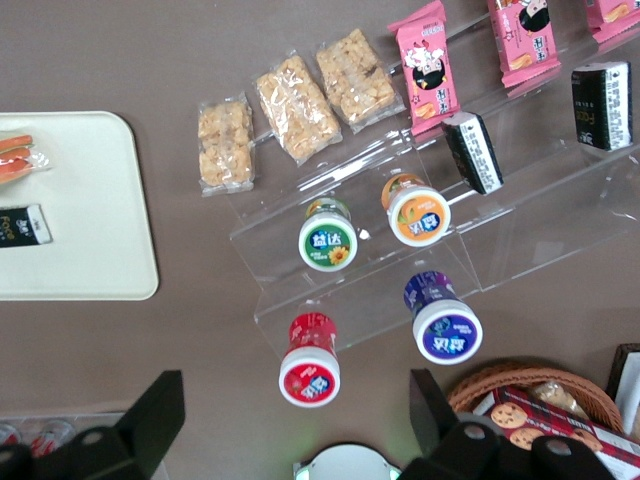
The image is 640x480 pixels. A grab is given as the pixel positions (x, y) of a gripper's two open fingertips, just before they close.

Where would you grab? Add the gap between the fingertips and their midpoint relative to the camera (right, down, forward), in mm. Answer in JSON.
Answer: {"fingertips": [[196, 150], [263, 155]], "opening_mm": 84, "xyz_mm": [-117, -108, 475]}

